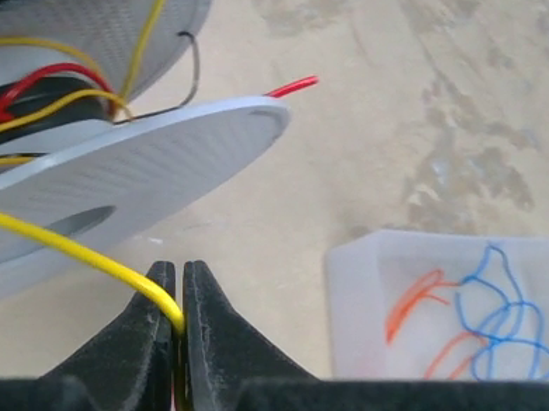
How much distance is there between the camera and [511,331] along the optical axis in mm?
459

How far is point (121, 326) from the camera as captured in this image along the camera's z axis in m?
0.098

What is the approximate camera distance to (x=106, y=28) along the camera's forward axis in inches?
7.94

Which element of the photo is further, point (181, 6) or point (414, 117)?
point (414, 117)

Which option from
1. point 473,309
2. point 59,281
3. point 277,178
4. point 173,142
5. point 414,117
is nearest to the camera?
point 173,142

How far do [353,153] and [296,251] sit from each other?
90 millimetres

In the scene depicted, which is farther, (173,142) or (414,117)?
(414,117)

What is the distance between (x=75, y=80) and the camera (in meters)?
0.197

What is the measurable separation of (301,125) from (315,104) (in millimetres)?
22

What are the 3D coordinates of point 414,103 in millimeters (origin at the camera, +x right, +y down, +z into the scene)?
(105, -79, 488)

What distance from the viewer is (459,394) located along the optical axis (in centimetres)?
3.6

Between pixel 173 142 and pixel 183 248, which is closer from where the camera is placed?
pixel 173 142

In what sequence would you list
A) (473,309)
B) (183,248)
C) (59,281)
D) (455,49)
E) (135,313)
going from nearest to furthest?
(135,313) < (59,281) < (183,248) < (473,309) < (455,49)

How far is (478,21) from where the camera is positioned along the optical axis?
546 millimetres

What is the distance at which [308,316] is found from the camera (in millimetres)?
399

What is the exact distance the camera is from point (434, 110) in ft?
1.627

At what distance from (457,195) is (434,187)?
0.067 feet

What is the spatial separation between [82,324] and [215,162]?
0.180m

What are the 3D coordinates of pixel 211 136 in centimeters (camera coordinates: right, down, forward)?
(-1.9, -2.0, 18.1)

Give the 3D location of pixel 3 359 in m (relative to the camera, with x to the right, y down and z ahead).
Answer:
(-0.146, 0.084, 0.311)

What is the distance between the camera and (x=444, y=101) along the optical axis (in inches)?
19.79

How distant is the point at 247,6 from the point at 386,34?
118 millimetres

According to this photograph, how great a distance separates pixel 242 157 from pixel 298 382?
0.590ft
